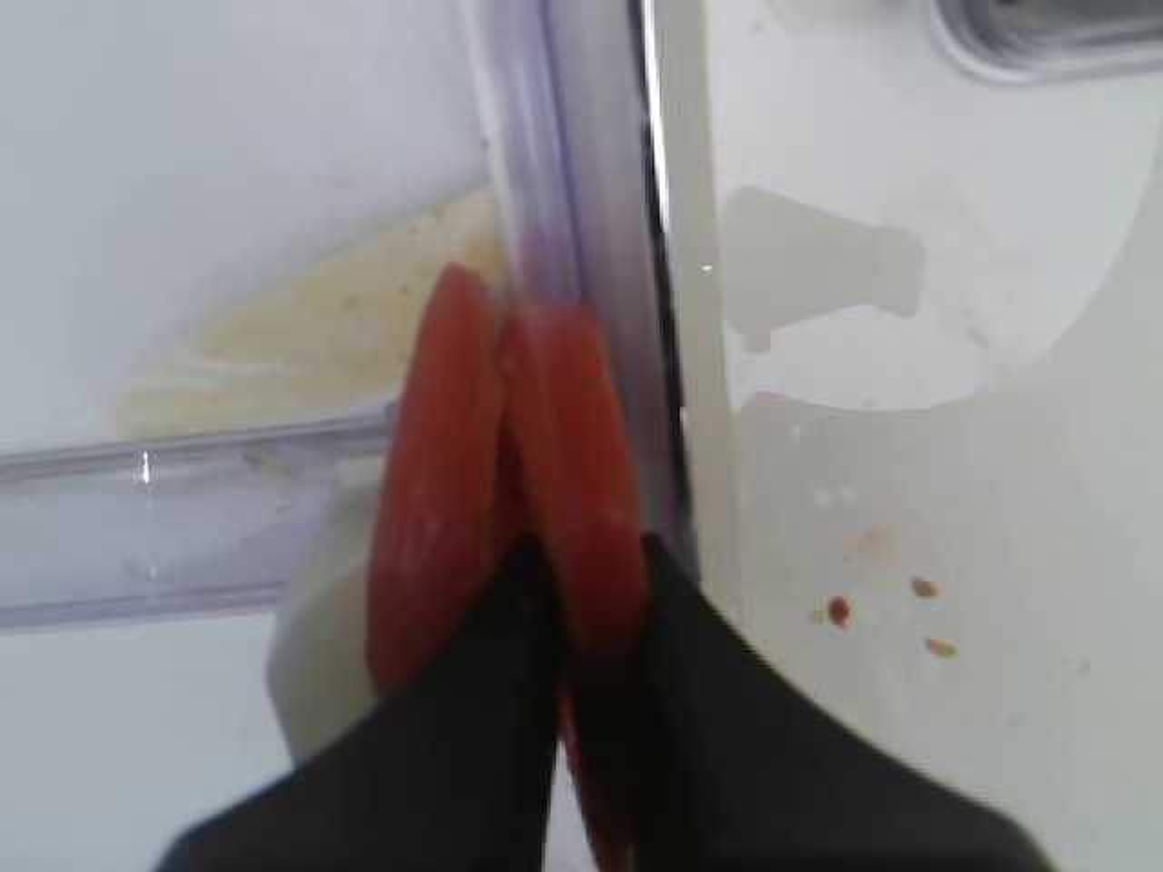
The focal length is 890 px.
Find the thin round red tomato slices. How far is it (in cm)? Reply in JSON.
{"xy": [578, 464], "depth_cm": 9.4}
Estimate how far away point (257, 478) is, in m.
0.156
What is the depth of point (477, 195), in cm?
13.4
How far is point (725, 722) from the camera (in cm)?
7.3
